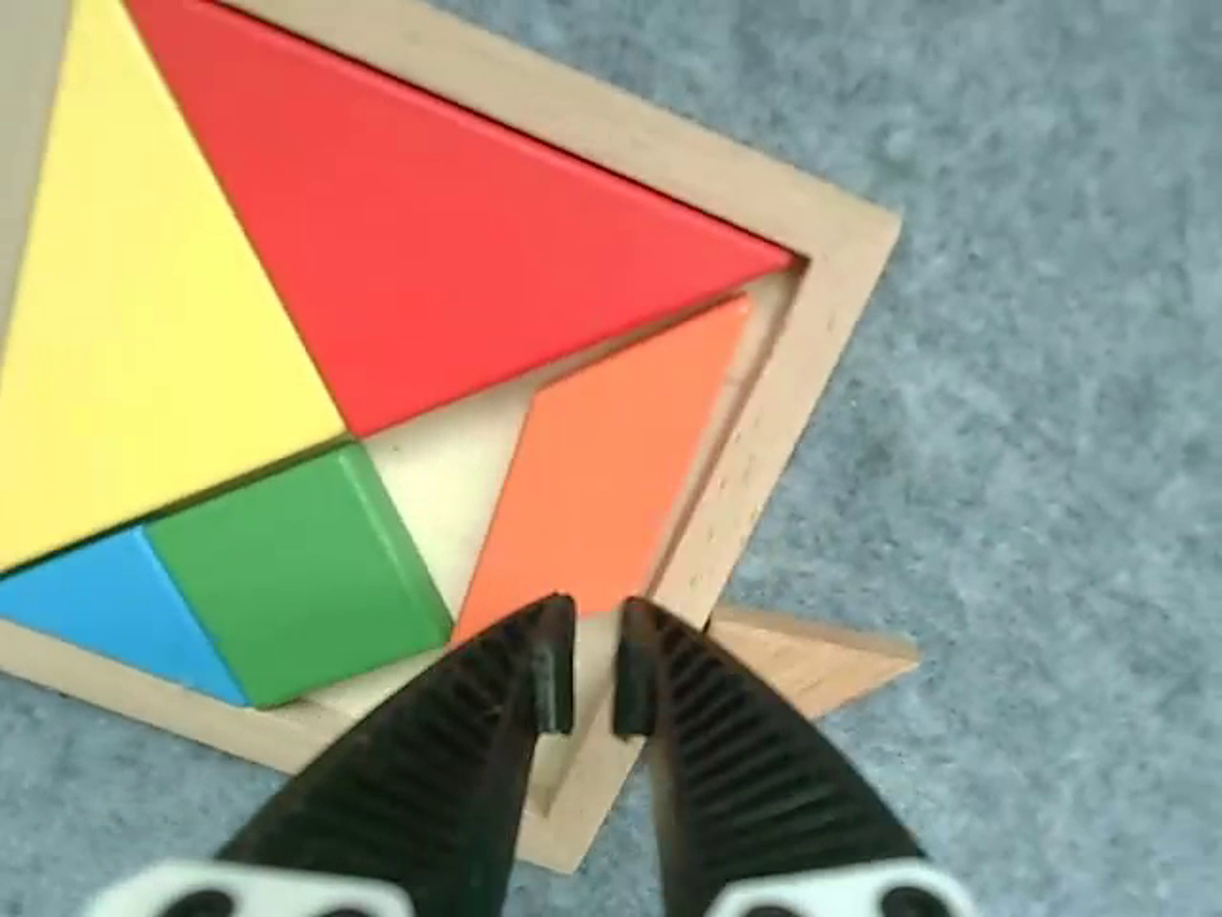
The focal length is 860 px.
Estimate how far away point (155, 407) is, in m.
0.13
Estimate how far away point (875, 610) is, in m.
0.15
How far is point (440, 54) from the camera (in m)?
0.12
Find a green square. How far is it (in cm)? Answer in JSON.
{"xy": [298, 572], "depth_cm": 13.7}
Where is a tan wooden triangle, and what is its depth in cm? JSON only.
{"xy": [821, 667], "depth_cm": 13.9}
